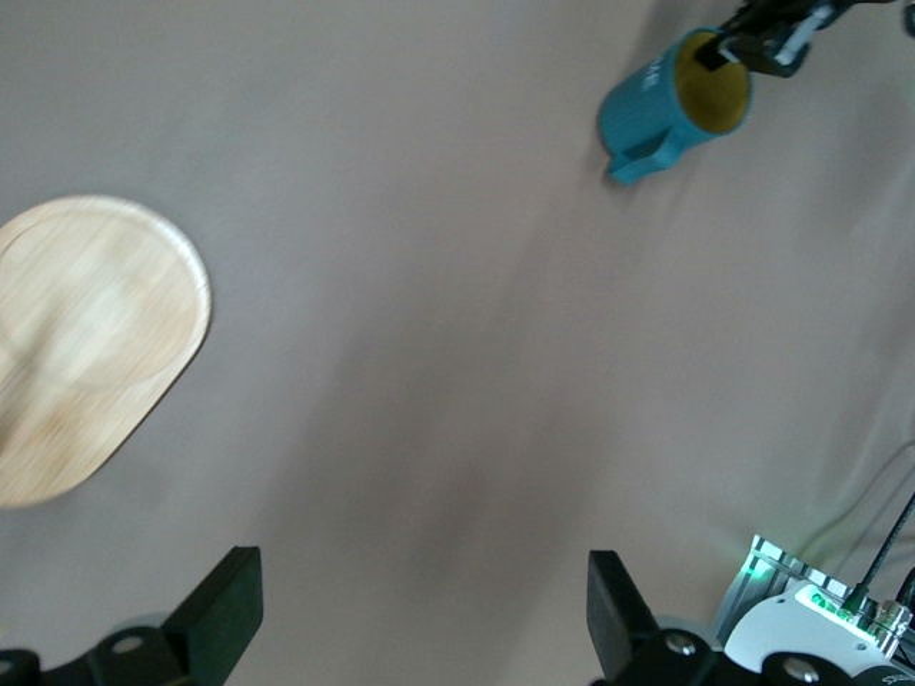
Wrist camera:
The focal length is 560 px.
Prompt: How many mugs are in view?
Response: There is one mug in view.

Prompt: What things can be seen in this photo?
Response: There is a blue mug with a yellowish inside, a wooden board or tray, black gripper parts, and a device with green lights and cables on a grey surface.

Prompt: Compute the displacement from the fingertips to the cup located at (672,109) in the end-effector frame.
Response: Right by 6.6 inches, up by 8.6 inches and forward by 10.5 inches.

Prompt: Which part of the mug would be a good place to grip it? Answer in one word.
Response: Handle

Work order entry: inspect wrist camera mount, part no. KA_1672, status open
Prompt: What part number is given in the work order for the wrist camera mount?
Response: KA_1672

